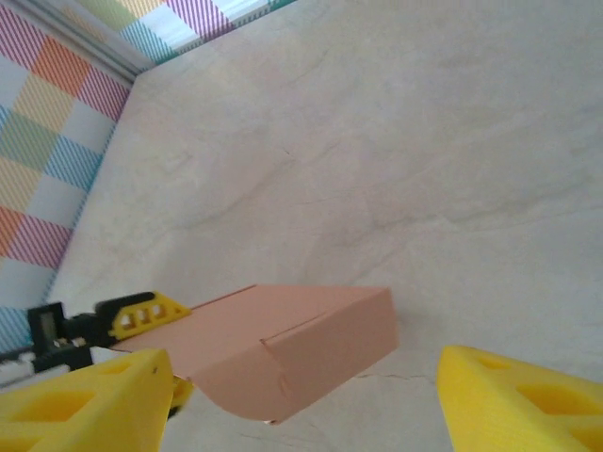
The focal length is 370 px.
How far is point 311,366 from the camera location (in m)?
0.19

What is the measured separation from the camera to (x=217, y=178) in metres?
0.49

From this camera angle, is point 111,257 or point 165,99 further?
point 165,99

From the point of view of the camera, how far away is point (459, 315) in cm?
26.0

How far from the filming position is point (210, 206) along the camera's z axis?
0.48 metres

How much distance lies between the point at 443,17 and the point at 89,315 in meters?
0.40

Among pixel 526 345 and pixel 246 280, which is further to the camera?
pixel 246 280

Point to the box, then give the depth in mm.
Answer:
[301, 344], 183 mm

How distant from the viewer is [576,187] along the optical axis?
0.801 feet

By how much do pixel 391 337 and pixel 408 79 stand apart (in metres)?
0.25

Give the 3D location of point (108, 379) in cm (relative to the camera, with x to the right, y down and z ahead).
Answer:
(-3.8, 3.1, 7.5)

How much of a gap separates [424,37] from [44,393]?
409 millimetres

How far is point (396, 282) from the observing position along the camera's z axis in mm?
296

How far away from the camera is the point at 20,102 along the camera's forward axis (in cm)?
69.8

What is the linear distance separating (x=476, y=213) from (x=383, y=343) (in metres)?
0.13

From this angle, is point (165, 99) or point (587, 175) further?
point (165, 99)

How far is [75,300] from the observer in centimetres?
61.6

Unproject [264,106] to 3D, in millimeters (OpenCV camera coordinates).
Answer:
(-43, -158, 486)
